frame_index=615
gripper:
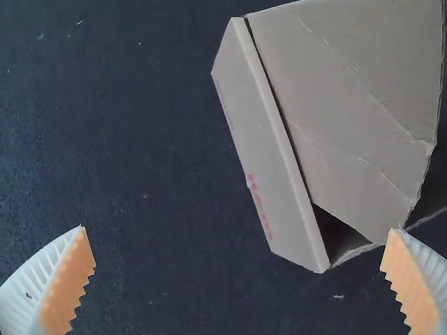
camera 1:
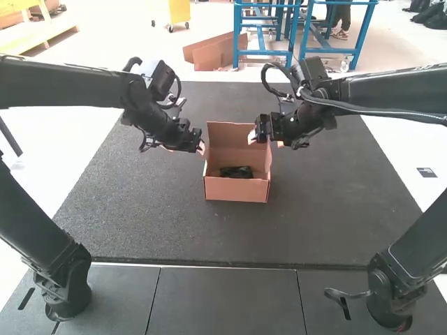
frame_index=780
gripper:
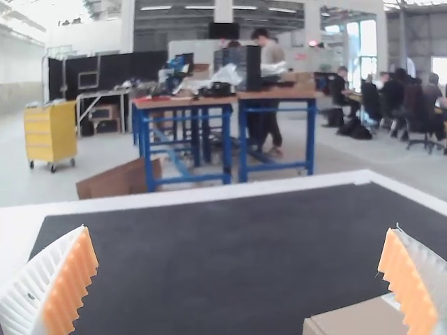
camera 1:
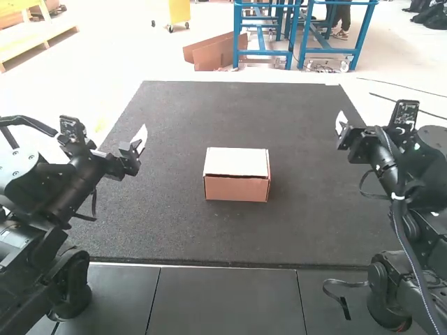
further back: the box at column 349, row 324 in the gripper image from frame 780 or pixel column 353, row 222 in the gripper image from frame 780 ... pixel column 353, row 222 in the gripper image from frame 780
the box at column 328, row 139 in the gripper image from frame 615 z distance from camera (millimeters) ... 162
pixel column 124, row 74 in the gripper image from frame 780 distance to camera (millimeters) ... 6920
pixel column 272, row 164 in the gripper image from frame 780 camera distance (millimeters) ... 3801
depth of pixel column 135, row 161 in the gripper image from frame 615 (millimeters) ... 242
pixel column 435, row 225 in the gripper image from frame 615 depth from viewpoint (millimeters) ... 286
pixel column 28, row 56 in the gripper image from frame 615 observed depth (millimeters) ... 231
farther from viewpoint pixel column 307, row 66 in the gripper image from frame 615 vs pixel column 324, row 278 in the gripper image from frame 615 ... pixel column 324, row 278 in the gripper image from frame 615
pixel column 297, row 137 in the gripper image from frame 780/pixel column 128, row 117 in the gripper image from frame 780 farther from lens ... pixel column 128, row 117 in the gripper image from frame 780
